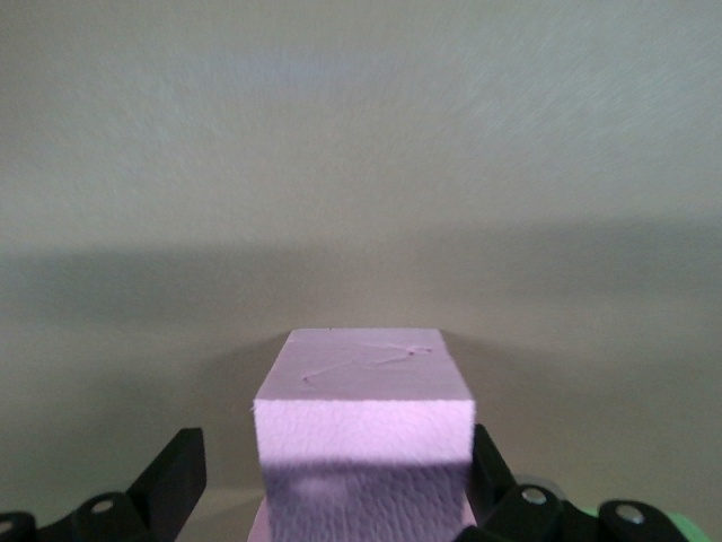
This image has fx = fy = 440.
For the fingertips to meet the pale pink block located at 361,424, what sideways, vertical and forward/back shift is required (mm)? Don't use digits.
right by ten millimetres; up by twenty-two millimetres; back by thirty-nine millimetres

